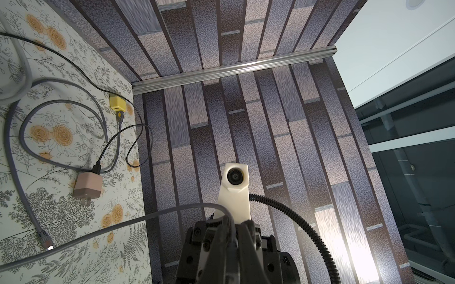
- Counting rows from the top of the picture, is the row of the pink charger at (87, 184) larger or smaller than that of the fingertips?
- smaller
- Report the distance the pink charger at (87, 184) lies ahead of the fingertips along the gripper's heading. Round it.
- 7 inches
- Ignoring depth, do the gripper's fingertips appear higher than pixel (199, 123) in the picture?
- no
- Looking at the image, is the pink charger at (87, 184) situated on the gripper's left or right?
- left
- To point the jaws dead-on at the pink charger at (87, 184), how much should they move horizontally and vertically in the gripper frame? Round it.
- left 11 inches / down 5 inches
